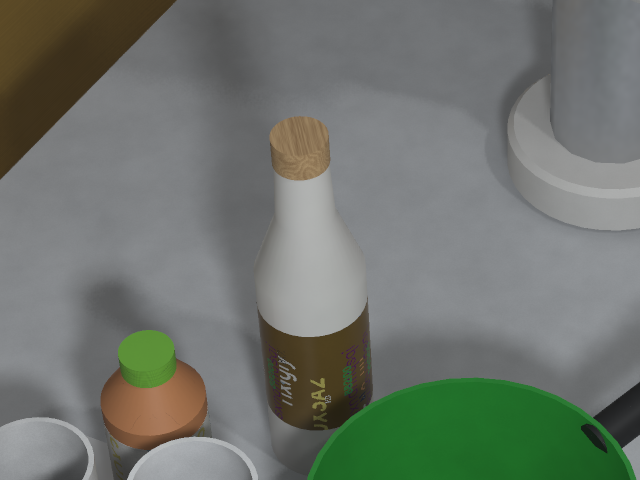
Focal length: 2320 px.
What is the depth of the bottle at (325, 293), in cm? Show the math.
True size: about 5.9 cm
Endpoints: (256, 300), (366, 289)
Size in pixels = sqrt((366 - 256)^2 + (300 - 289)^2) = 111 px
Distance = focal length * true size / size in pixels = 2320 * 5.9 / 111 = 123.3 cm
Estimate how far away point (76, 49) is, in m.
1.84
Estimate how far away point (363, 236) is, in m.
1.45
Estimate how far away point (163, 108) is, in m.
1.55
